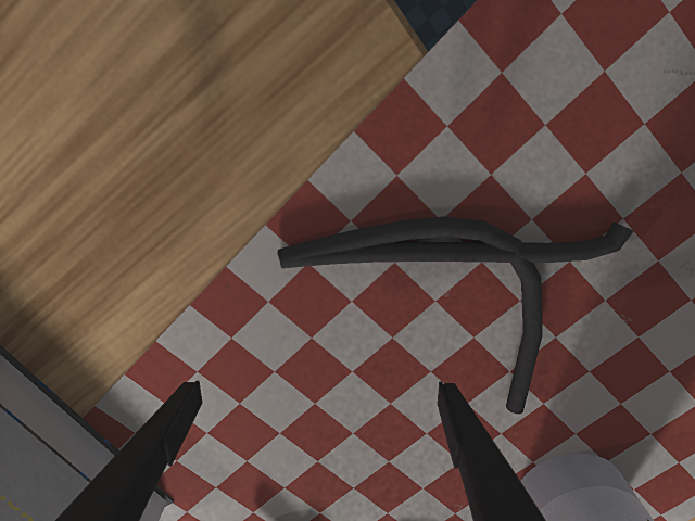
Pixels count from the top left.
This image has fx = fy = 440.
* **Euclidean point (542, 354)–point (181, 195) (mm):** 130
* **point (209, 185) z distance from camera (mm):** 131
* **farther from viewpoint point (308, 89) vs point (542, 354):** point (542, 354)
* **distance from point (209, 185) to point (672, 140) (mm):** 135
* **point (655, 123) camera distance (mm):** 122
